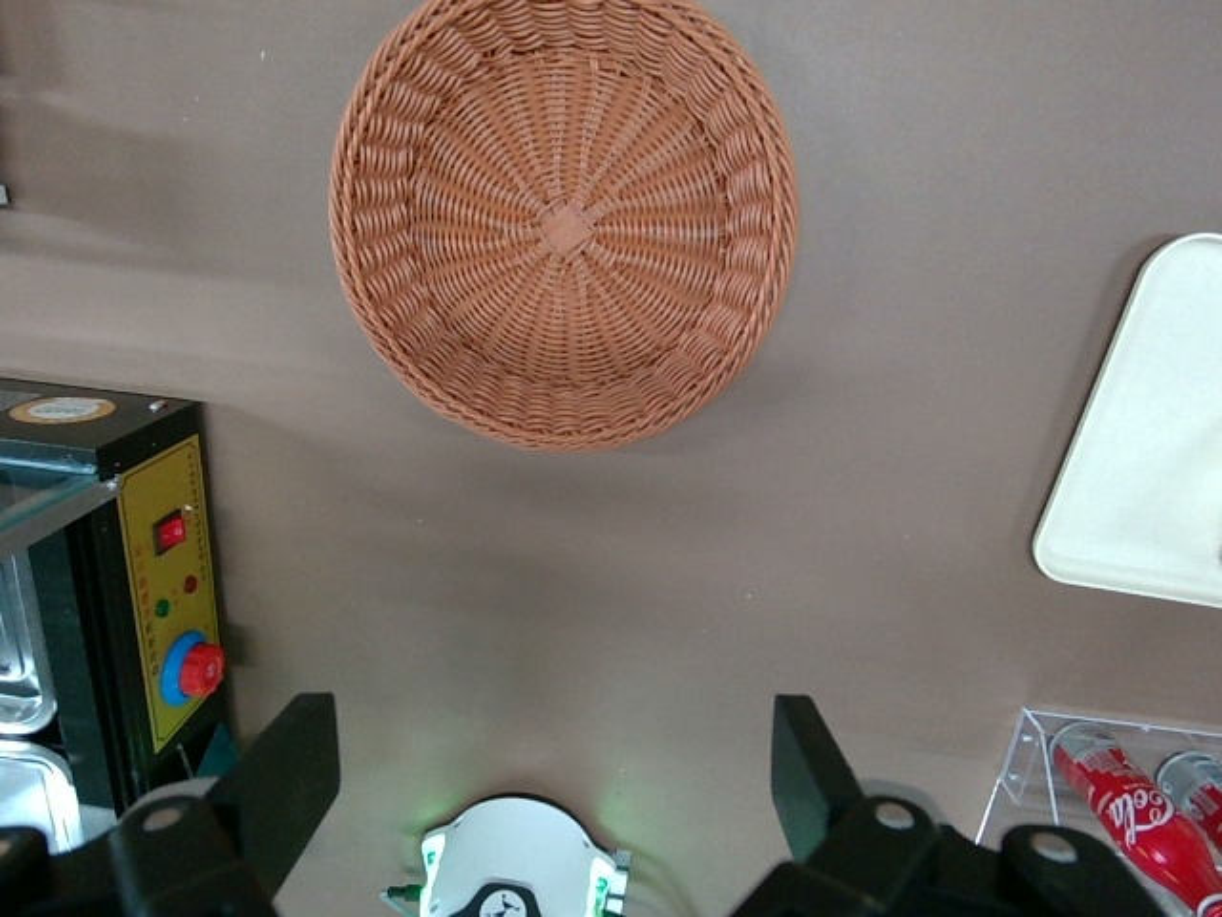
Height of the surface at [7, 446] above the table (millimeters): 126
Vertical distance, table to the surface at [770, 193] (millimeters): 45
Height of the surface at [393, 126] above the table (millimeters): 32
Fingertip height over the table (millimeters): 403
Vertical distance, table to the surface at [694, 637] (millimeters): 0
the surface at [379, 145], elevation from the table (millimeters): 35
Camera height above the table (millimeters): 536
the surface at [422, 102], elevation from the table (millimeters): 21
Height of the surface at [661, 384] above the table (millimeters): 30
